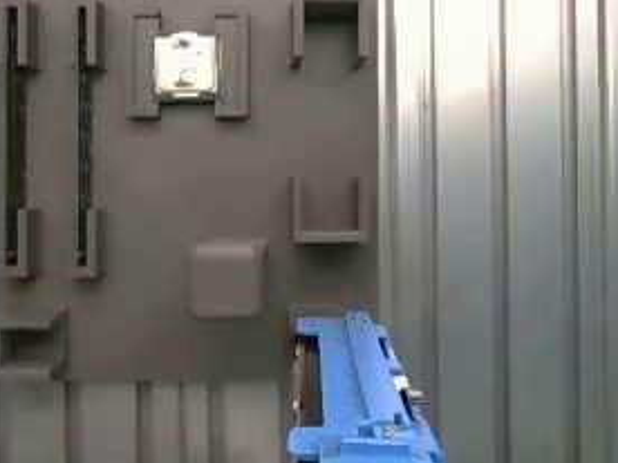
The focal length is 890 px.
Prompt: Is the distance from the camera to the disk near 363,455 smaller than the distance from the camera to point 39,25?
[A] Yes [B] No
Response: [A] Yes

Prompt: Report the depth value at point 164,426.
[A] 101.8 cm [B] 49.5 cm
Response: [B] 49.5 cm

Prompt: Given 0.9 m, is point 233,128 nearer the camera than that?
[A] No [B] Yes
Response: [B] Yes

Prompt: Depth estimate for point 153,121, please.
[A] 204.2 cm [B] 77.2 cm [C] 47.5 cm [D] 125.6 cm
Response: [C] 47.5 cm

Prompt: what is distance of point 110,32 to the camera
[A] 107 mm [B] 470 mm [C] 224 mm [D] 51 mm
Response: [B] 470 mm

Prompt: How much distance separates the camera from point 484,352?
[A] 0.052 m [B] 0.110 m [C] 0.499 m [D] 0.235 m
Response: [C] 0.499 m

